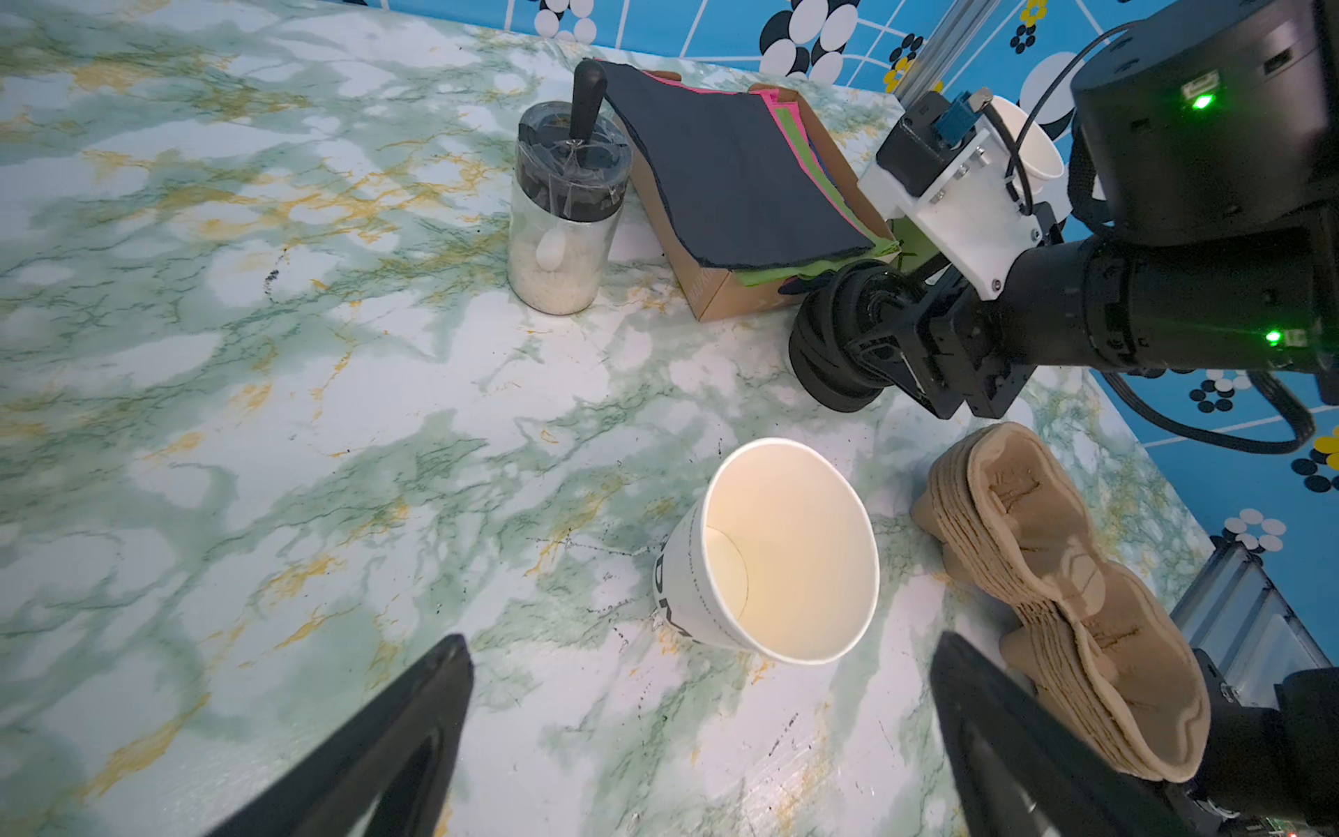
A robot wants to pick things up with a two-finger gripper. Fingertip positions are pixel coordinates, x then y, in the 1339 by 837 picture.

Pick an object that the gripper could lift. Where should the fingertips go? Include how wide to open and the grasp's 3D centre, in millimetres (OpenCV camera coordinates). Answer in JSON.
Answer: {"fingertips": [[527, 98], [635, 149]], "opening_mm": 59, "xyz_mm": [-62, -131, 249]}

